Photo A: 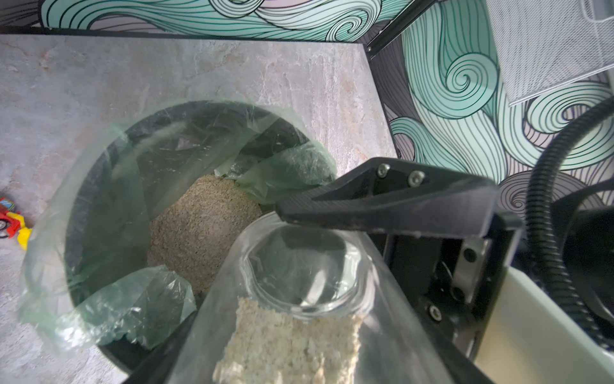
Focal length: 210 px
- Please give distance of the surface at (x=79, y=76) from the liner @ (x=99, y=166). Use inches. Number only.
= 12.5
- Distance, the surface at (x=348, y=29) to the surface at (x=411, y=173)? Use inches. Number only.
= 24.7
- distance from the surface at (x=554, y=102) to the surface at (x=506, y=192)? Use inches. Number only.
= 8.0
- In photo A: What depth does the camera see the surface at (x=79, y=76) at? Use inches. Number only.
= 12.3
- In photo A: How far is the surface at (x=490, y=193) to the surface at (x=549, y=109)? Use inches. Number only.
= 24.0
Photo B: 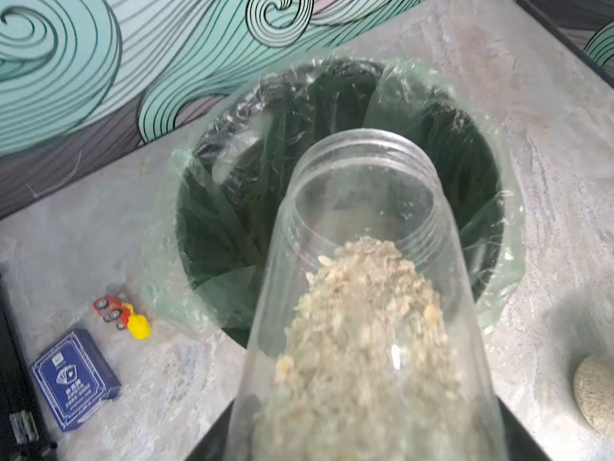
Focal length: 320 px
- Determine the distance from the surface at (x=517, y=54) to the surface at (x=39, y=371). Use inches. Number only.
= 31.4
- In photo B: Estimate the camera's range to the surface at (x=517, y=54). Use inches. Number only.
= 19.7
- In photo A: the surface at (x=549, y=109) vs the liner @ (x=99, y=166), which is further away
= surface at (x=549, y=109)
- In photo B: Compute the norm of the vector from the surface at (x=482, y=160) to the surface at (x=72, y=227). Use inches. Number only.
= 21.8
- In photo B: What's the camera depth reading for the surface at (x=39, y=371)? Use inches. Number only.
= 17.3
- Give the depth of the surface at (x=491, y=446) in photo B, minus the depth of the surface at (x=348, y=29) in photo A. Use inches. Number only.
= -20.1
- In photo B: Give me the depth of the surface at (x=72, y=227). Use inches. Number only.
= 20.7
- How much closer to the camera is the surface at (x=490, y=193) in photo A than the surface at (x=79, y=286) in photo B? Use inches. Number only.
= 16.0
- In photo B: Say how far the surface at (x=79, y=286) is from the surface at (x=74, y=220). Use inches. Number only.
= 3.9
